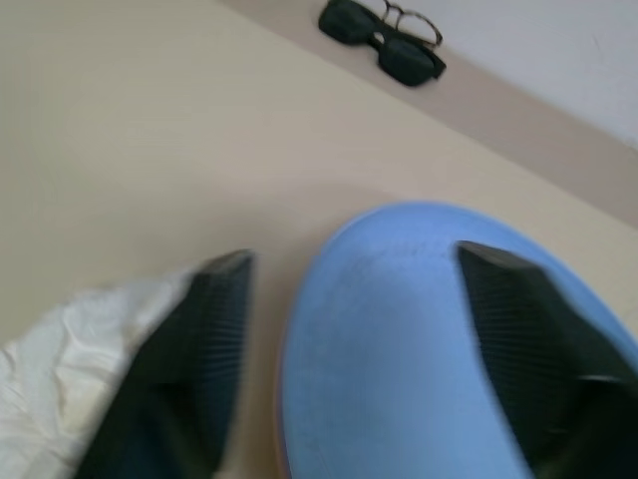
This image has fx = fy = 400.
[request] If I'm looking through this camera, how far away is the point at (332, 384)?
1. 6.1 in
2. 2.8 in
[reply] 1
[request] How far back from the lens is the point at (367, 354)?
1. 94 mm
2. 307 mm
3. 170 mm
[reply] 3
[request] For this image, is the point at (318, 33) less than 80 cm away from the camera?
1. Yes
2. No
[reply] 1
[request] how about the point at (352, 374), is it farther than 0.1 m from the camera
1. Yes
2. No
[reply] 1
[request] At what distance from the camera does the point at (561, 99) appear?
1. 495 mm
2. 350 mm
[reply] 1
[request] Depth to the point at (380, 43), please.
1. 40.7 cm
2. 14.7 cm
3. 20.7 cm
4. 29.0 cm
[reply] 1
